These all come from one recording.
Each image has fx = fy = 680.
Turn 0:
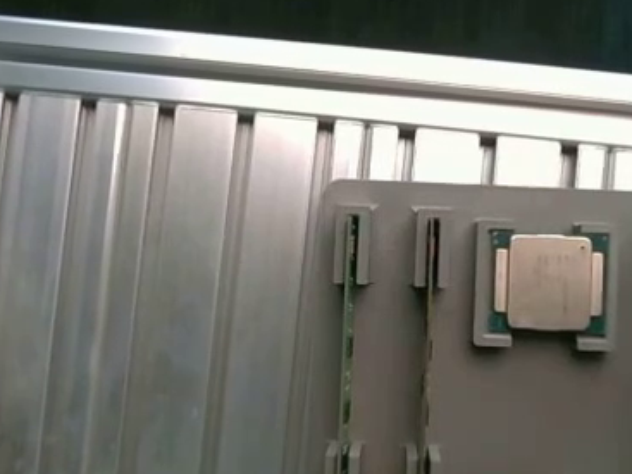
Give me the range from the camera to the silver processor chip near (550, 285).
around 300 mm
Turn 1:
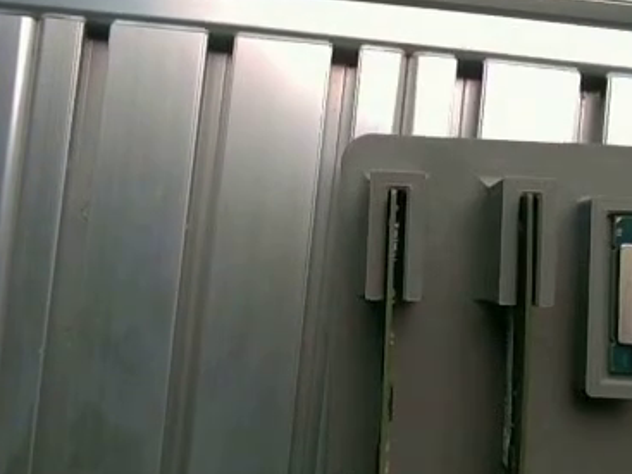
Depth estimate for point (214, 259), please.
around 217 mm
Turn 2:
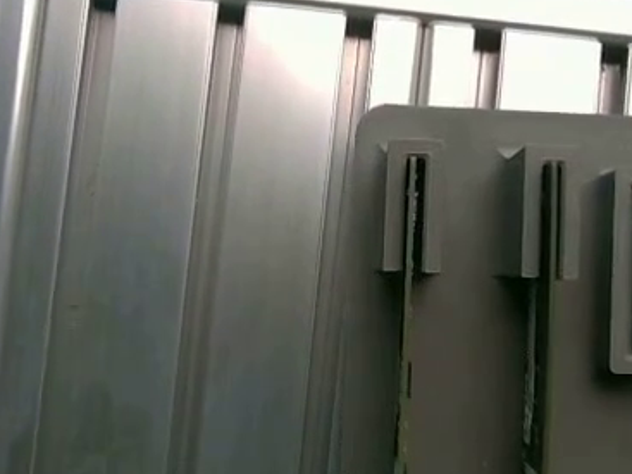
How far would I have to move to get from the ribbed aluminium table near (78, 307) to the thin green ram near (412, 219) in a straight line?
around 107 mm
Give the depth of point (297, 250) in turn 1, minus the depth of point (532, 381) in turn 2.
34 mm
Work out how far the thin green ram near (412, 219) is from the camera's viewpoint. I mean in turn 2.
around 177 mm
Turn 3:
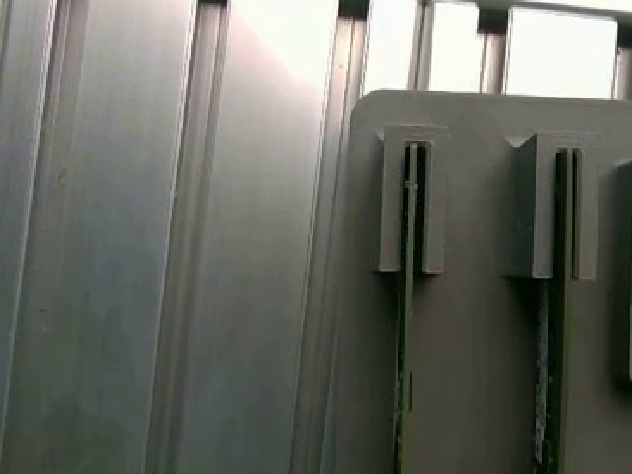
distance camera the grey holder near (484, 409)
around 176 mm
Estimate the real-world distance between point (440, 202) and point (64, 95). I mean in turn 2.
around 121 mm
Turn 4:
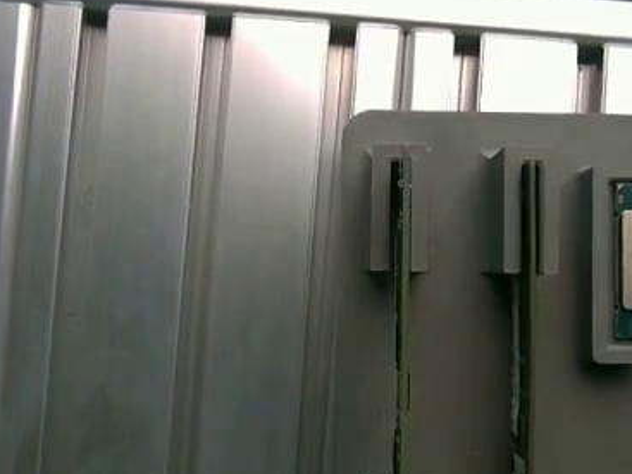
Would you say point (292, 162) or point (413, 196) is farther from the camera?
point (292, 162)
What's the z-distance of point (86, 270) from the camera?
around 220 mm
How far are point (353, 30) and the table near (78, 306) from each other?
around 124 mm
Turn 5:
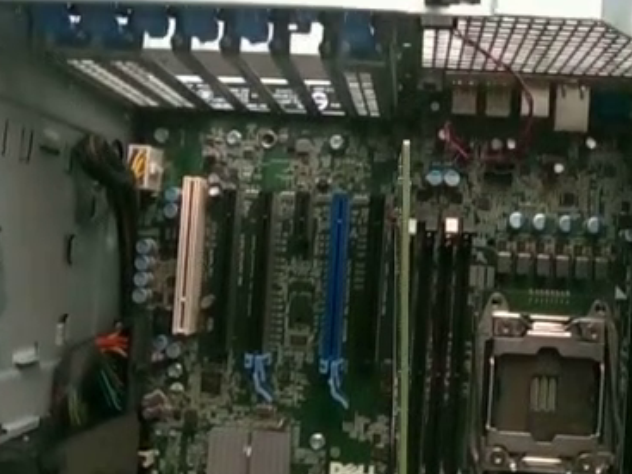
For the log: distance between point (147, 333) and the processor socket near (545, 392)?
around 219 mm
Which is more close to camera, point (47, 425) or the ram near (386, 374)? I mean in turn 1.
the ram near (386, 374)
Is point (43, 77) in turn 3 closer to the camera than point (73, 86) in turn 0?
yes
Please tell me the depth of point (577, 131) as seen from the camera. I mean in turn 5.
around 360 mm
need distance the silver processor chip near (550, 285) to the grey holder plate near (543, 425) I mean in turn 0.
around 67 mm
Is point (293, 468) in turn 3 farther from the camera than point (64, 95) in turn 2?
no
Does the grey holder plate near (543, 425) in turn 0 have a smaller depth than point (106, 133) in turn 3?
no
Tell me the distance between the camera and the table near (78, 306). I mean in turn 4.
around 220 mm
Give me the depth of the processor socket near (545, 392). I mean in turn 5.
around 354 mm
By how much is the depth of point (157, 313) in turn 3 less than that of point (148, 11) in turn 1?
29 mm
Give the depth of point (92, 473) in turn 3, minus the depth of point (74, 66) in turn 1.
-32 mm
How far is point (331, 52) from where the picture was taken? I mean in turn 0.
around 337 mm
